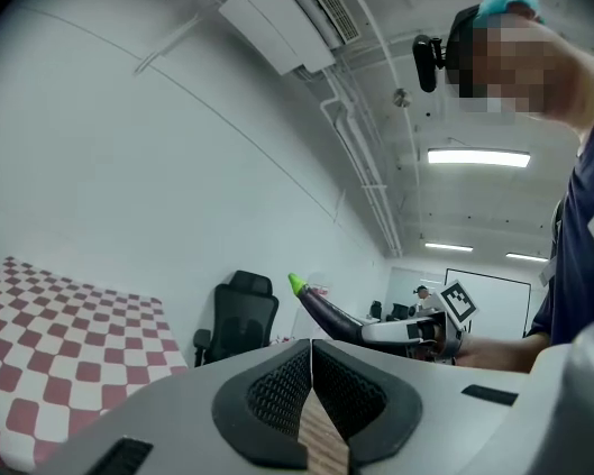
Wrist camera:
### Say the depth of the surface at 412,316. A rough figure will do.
24 cm

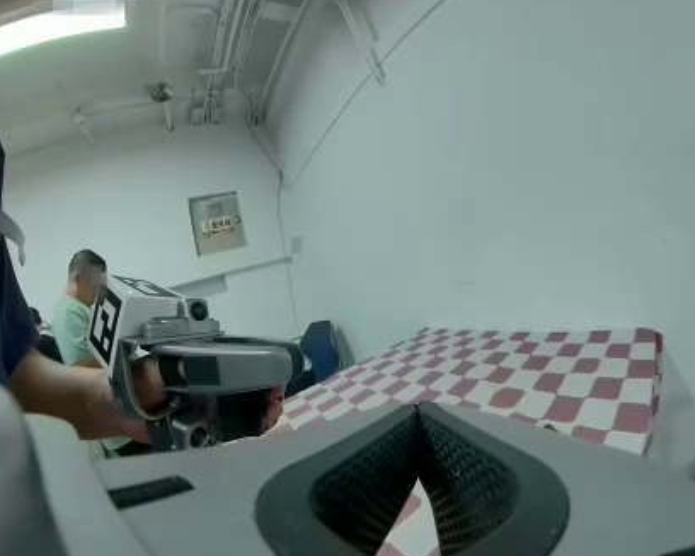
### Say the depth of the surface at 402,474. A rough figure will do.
8 cm

